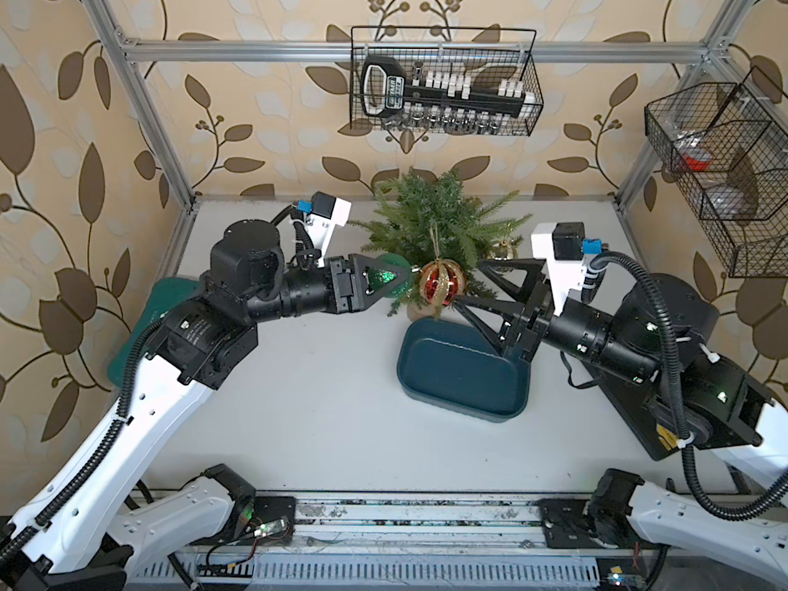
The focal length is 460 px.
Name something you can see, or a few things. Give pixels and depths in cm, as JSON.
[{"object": "black socket set holder", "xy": [445, 100], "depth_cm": 84.9}, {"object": "aluminium base rail", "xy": [372, 522], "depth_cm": 76.4}, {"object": "red item in basket", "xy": [694, 166], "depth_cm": 83.7}]
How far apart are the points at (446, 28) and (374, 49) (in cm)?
15.1
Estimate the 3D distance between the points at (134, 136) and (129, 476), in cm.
87.5
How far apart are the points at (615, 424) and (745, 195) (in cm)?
47.5
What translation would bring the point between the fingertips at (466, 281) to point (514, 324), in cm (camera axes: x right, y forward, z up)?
3.3, -8.2, -3.7
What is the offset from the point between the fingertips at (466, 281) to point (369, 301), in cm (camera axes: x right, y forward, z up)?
-11.5, -2.0, -2.1
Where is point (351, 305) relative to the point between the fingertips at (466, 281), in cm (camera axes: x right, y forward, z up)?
-13.6, -2.1, -2.5
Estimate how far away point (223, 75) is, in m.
1.002
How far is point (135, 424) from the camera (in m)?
0.413
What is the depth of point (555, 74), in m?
0.991
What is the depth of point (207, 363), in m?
0.435
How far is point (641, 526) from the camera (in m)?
0.617
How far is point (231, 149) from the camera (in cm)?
115.4
